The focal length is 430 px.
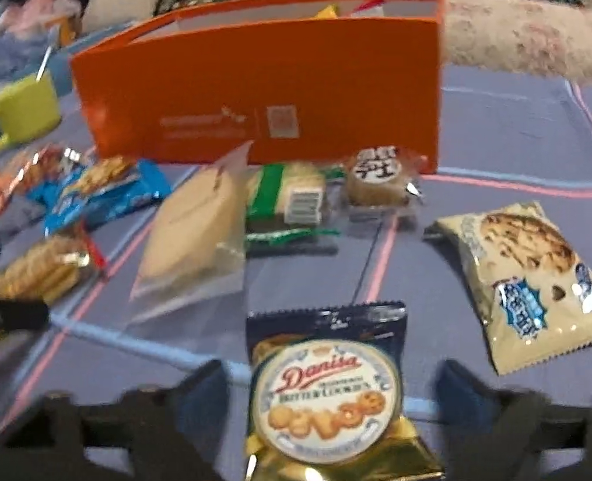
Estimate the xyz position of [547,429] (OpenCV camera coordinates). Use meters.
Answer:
(0.051, 0.039, 0.072)

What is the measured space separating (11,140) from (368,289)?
0.512 meters

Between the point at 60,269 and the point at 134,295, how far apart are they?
65 mm

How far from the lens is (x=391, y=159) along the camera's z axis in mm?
234

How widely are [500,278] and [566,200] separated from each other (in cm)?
10.9

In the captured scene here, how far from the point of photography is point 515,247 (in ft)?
0.583

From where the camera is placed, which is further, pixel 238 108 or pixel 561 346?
pixel 238 108

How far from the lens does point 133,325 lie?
20.4cm

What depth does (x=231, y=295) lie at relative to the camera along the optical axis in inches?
8.28

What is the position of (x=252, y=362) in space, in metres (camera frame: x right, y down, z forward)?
(-0.018, 0.049, 0.169)

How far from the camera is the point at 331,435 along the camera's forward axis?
0.127 meters

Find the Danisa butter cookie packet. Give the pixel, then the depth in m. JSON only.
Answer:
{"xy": [330, 400], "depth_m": 0.137}

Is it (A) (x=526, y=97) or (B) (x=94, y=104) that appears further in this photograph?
(A) (x=526, y=97)

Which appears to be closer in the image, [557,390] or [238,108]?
[557,390]

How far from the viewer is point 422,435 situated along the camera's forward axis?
137 millimetres

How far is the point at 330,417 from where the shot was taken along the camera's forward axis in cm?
13.2

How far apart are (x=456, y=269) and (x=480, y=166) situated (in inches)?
4.13

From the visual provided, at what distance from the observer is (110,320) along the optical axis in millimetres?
208
